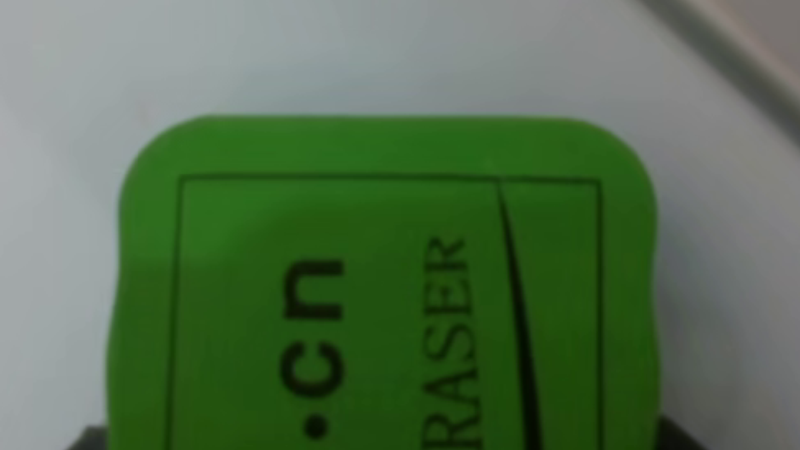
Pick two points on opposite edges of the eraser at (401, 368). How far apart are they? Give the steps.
Real size ≈ 5.1 cm
Endpoints: (109, 368), (657, 368)
Apparent size = 657 - 109 = 548 px
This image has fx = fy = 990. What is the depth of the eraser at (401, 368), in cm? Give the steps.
Distance = focal length × real size / apparent size = 990 × 5.1 / 548 = 9.2 cm
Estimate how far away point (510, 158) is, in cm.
9.3
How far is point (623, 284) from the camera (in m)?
0.092
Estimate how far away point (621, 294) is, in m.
0.092
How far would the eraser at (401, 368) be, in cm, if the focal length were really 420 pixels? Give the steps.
Distance = focal length × real size / apparent size = 420 × 5.1 / 548 = 3.9 cm
